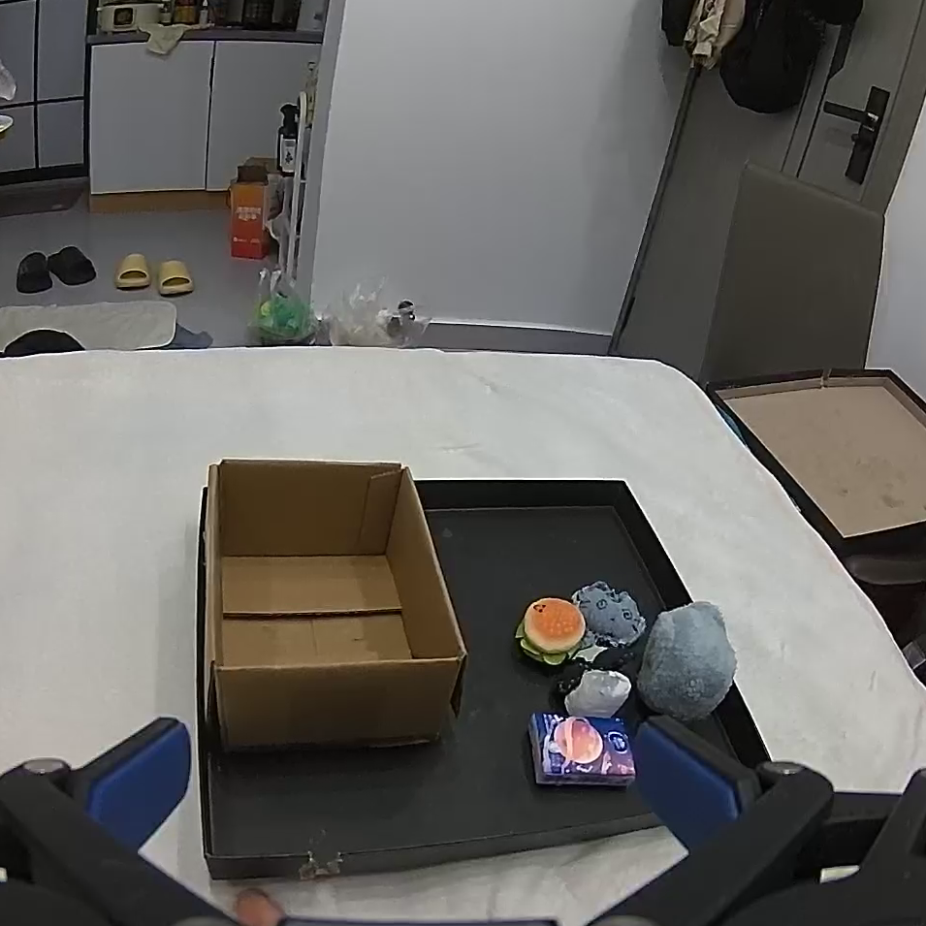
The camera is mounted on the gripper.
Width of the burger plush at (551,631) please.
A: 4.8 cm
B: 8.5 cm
A: 4.8 cm

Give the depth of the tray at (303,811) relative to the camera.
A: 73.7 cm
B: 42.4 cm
B: 42.4 cm

